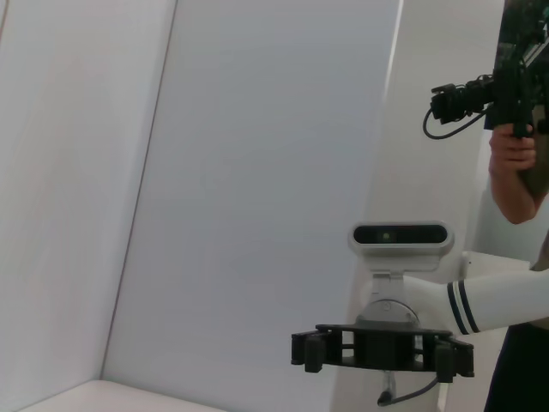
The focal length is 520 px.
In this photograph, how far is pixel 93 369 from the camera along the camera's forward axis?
0.852 metres

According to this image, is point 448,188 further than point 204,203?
Yes

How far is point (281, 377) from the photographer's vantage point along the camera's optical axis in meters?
0.822

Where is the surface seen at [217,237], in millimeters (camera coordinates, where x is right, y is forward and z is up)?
(-85, 869, -48)

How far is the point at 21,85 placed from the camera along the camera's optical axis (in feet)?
1.917

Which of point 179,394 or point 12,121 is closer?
point 12,121

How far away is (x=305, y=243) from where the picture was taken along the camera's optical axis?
83.5 cm

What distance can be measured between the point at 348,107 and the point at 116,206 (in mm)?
405

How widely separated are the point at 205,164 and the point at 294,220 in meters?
0.182

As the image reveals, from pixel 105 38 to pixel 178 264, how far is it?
37.0 cm

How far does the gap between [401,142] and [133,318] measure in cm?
125.4

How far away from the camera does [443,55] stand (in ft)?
6.063

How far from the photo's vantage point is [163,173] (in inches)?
35.52

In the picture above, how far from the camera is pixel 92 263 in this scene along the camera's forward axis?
2.609ft

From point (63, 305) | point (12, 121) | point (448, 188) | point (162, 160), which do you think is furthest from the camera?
point (448, 188)

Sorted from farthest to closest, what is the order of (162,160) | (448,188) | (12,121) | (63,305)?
(448,188) > (162,160) > (63,305) > (12,121)

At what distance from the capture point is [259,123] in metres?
0.873

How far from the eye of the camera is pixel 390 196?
72.19 inches

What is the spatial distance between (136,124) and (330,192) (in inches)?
13.27

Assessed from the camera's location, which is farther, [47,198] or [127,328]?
[127,328]

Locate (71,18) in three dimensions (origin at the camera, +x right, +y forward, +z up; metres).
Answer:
(-0.243, 0.652, 0.235)

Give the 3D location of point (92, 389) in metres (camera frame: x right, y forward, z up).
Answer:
(-0.278, 0.830, -0.285)

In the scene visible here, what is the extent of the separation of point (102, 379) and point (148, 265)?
8.01 inches
